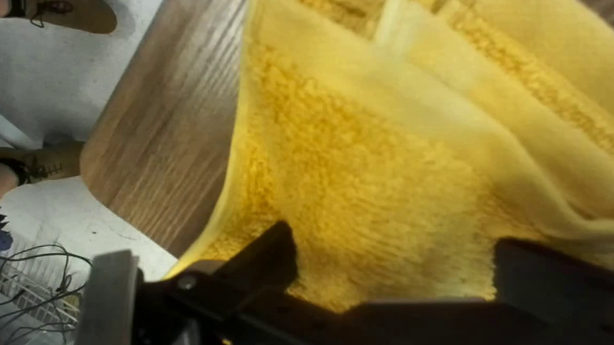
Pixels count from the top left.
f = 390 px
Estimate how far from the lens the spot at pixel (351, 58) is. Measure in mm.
116
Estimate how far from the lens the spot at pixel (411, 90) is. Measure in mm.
115
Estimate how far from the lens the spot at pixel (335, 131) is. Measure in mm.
124
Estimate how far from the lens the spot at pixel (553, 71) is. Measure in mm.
109
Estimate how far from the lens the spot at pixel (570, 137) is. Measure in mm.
111
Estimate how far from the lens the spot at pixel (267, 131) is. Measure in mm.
131
